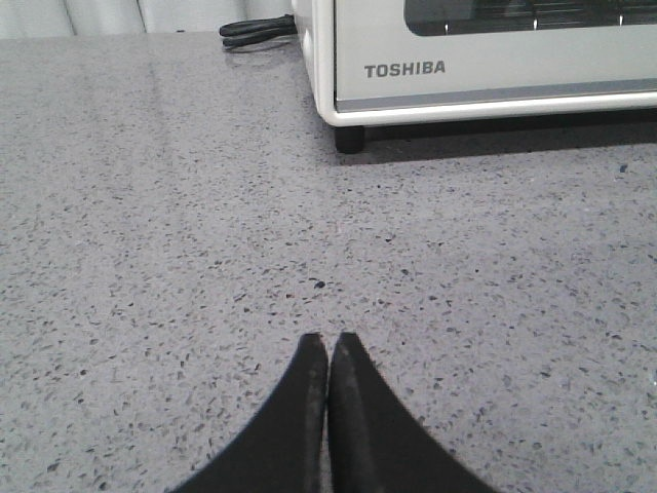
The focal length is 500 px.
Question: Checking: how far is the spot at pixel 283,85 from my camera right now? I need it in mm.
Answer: Somewhere near 399 mm.

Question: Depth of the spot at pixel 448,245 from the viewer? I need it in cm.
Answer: Around 21.6 cm.

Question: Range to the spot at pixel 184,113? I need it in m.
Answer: Approximately 0.364 m.

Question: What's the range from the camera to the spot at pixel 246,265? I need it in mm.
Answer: About 218 mm from the camera.

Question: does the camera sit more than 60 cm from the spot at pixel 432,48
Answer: Nope

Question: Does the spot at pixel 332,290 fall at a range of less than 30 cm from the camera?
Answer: Yep

